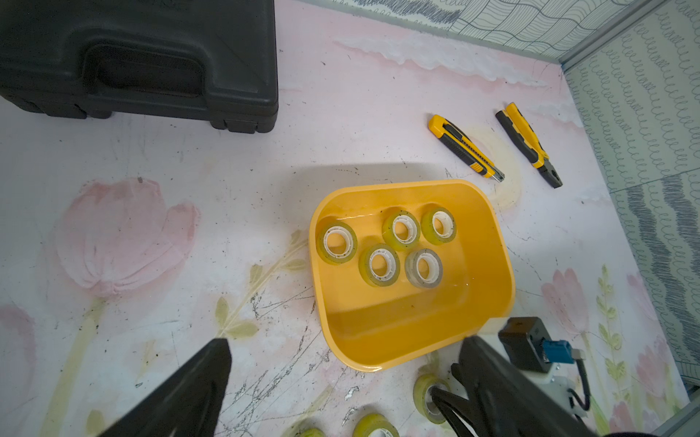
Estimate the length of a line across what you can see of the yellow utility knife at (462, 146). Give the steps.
Real size ~ 15.5 cm
Opposite edges: (431, 118), (500, 181)
Size in pixels = sqrt((500 - 431)**2 + (181 - 118)**2) = 93 px
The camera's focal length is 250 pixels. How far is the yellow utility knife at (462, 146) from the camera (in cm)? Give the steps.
Distance = focal length * real size / size in pixels = 250 * 15.5 / 93 = 41.7 cm
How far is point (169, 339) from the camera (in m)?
0.23
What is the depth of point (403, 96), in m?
0.40
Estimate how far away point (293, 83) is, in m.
0.34
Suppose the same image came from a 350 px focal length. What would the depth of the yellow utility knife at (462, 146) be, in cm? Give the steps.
Distance = focal length * real size / size in pixels = 350 * 15.5 / 93 = 58.3 cm
